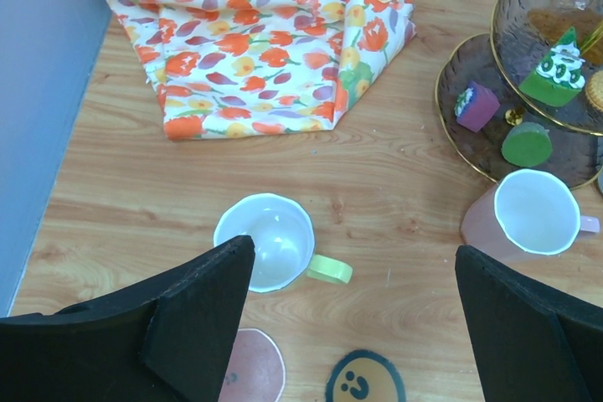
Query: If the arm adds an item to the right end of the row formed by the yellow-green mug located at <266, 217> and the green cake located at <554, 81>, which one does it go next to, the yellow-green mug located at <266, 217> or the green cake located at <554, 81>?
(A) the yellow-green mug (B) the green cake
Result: (B) the green cake
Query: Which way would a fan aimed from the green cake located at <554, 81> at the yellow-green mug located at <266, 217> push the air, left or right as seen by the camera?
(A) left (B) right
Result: (A) left
